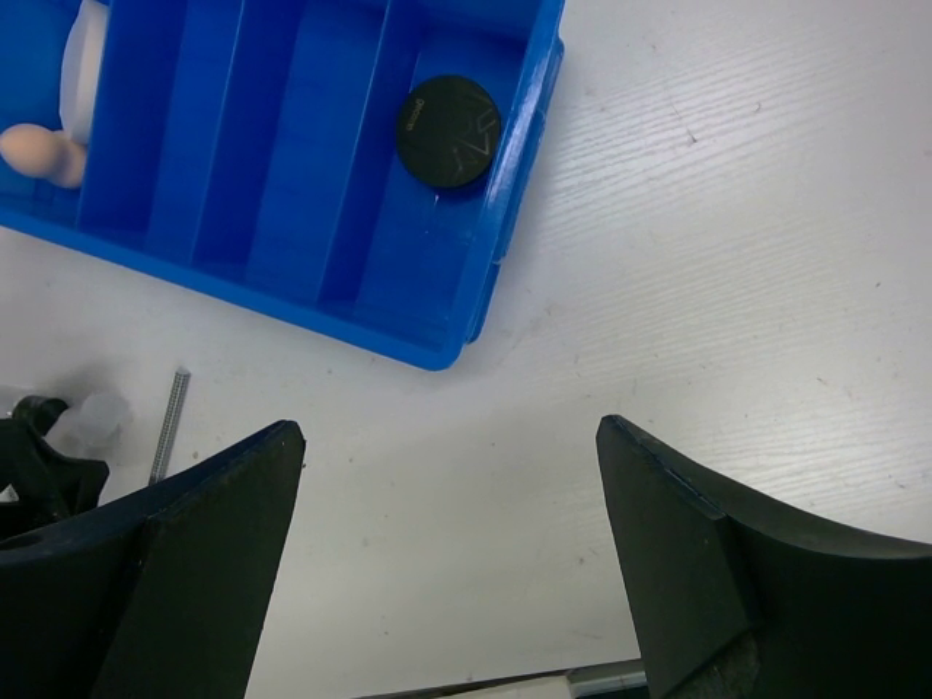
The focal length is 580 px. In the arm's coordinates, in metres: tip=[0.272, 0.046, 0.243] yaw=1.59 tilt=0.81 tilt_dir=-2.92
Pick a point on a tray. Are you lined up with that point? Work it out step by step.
Tray: pixel (510, 191)
Going straight down, the gripper lands at: (537, 354)
Error right in the image ≈ -0.003 m
Error up in the image ≈ 0.085 m
Image right, in the arm's axes = (cos(yaw), sin(yaw)) = (cos(1.59), sin(1.59)) = (-0.019, 1.000)
Image up, in the arm's axes = (-sin(yaw), cos(yaw)) = (-1.000, -0.019)
Move = error right × image right + error up × image up = -0.003 × (-0.019, 1.000) + 0.085 × (-1.000, -0.019) = (-0.085, -0.005) m
Target = tip + move = (0.272, 0.046) + (-0.085, -0.005) = (0.187, 0.041) m
Length of the move = √((-0.085)² + (-0.005)²) = 0.085 m
Lined up (within 0.02 m)? 0.085 ≥ 0.02, so no
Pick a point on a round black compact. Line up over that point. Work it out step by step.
Round black compact: pixel (449, 130)
Going straight down, the gripper lands at: (537, 354)
Error right in the image ≈ -0.044 m
Error up in the image ≈ 0.131 m
Image right, in the arm's axes = (cos(yaw), sin(yaw)) = (cos(1.59), sin(1.59)) = (-0.019, 1.000)
Image up, in the arm's axes = (-sin(yaw), cos(yaw)) = (-1.000, -0.019)
Move = error right × image right + error up × image up = -0.044 × (-0.019, 1.000) + 0.131 × (-1.000, -0.019) = (-0.130, -0.046) m
Target = tip + move = (0.272, 0.046) + (-0.130, -0.046) = (0.142, 0.000) m
Length of the move = √((-0.130)² + (-0.046)²) = 0.138 m
Lined up already (within 0.02 m)? 0.138 ≥ 0.02, so no
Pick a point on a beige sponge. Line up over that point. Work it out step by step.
Beige sponge: pixel (37, 150)
Going straight down, the gripper lands at: (537, 354)
Error right in the image ≈ -0.310 m
Error up in the image ≈ 0.135 m
Image right, in the arm's axes = (cos(yaw), sin(yaw)) = (cos(1.59), sin(1.59)) = (-0.019, 1.000)
Image up, in the arm's axes = (-sin(yaw), cos(yaw)) = (-1.000, -0.019)
Move = error right × image right + error up × image up = -0.310 × (-0.019, 1.000) + 0.135 × (-1.000, -0.019) = (-0.129, -0.313) m
Target = tip + move = (0.272, 0.046) + (-0.129, -0.313) = (0.143, -0.267) m
Length of the move = √((-0.129)² + (-0.313)²) = 0.339 m
Lined up already (within 0.02 m)? 0.339 ≥ 0.02, so no
